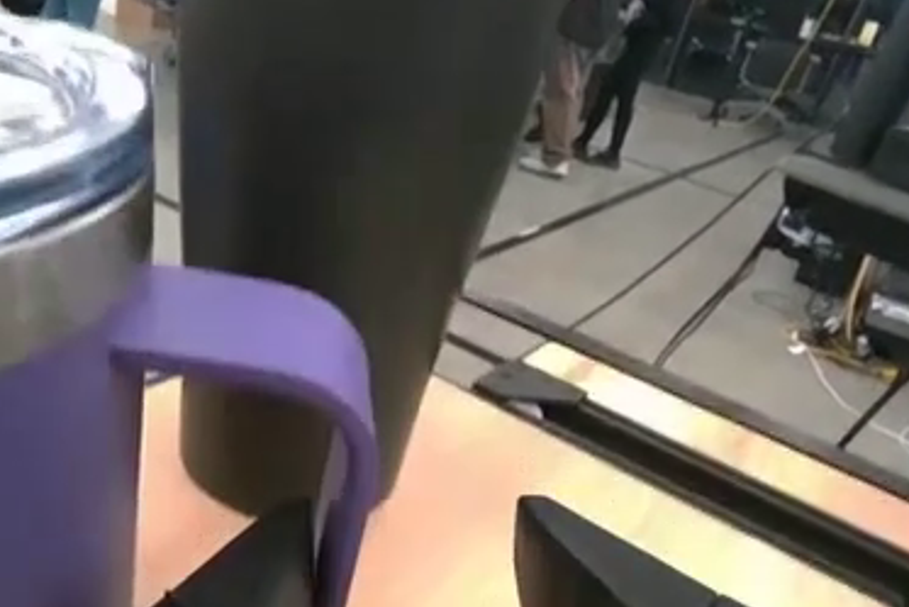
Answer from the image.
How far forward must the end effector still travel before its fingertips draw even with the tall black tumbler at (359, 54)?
1.8 inches.
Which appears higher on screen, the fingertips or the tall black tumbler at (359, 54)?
The tall black tumbler at (359, 54).
